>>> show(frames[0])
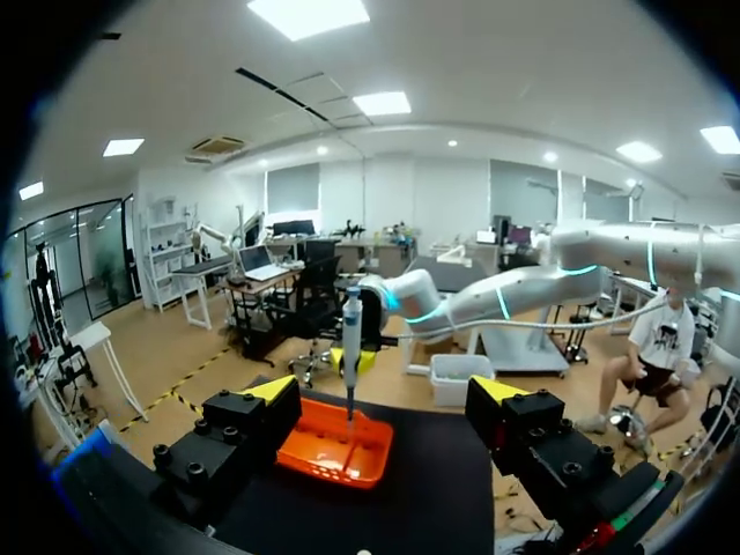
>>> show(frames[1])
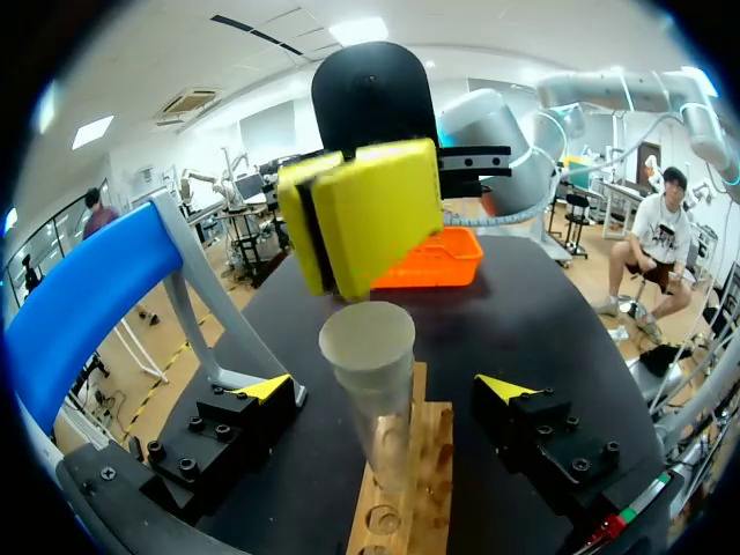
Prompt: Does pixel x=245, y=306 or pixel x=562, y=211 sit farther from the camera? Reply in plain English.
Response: Of pixel x=245, y=306 and pixel x=562, y=211, the one with the larger depth is pixel x=562, y=211.

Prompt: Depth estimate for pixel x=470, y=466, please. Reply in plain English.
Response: Looking through the camera, pixel x=470, y=466 is about 0.6 feet away.

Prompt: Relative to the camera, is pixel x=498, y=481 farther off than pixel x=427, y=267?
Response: no

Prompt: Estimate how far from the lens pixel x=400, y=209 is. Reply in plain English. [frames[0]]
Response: The camera sees pixel x=400, y=209 at a depth of 15.7 feet.

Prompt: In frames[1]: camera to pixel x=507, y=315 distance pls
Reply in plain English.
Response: The estimated depth of pixel x=507, y=315 from the camera is 1.2 feet.

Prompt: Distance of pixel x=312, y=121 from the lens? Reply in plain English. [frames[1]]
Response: Seen from the camera, pixel x=312, y=121 lies at a depth of 14.0 feet.

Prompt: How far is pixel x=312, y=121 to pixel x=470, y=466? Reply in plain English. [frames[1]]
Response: The distance of pixel x=312, y=121 from pixel x=470, y=466 is about 19.1 feet.

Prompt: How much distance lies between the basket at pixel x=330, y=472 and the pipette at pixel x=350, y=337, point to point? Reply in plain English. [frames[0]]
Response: In the real scene, the basket at pixel x=330, y=472 and the pipette at pixel x=350, y=337 are separated by 0.9 feet, point to point.

